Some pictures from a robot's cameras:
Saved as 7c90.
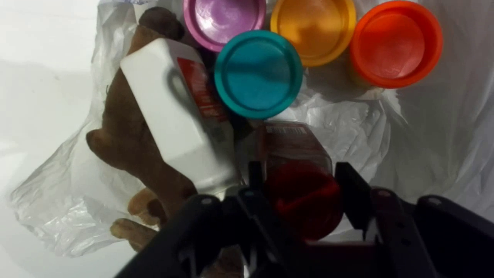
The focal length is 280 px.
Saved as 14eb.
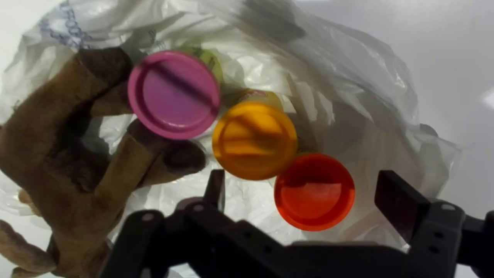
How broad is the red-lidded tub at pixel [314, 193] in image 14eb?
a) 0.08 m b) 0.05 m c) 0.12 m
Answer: b
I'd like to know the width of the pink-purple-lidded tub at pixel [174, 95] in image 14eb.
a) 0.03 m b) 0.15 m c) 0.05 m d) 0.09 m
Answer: c
